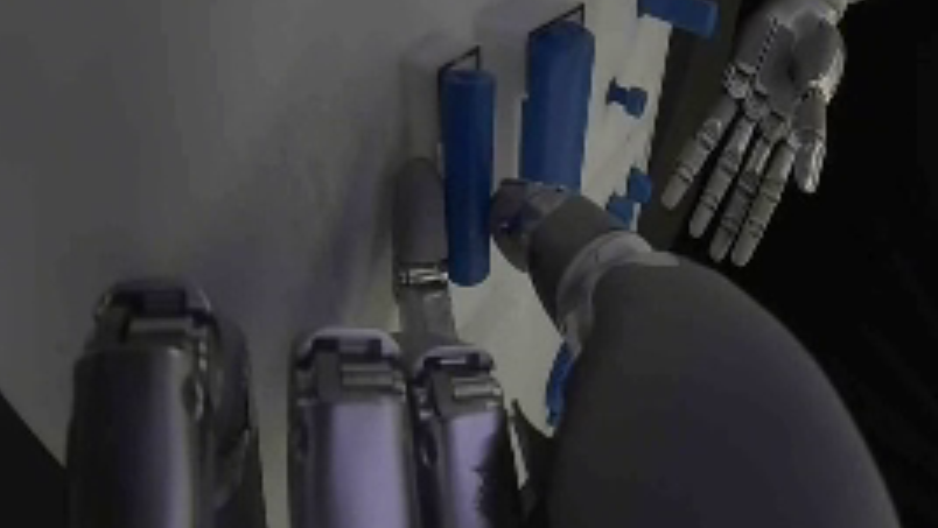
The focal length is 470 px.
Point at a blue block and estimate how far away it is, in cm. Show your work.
Pixel: (551, 92)
Opposite edges: (526, 98), (589, 102)
Apparent size = √((589 - 526)² + (102 - 98)²) = 63 px
Real size ≈ 2.1 cm
Depth = focal length · real size / apparent size = 470 · 2.1 / 63 = 15.7 cm
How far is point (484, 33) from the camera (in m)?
0.143
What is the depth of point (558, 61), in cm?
14.0
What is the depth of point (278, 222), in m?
0.101
